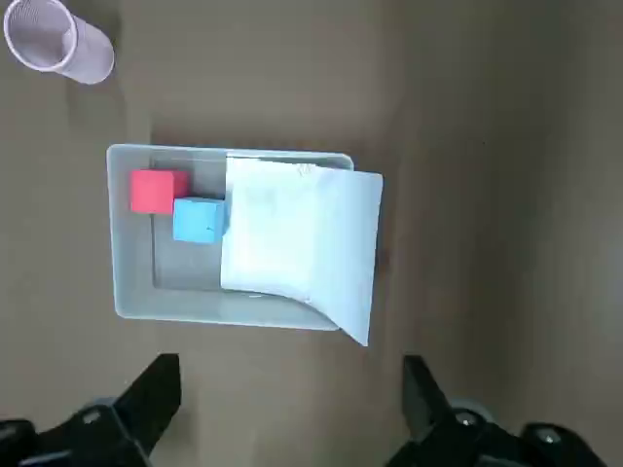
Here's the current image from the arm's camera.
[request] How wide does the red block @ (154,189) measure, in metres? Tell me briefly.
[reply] I'd say 0.080 metres.
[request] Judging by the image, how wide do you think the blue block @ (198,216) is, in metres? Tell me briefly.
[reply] My estimate is 0.072 metres.
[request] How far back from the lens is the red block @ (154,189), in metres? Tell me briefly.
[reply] Close to 0.538 metres.
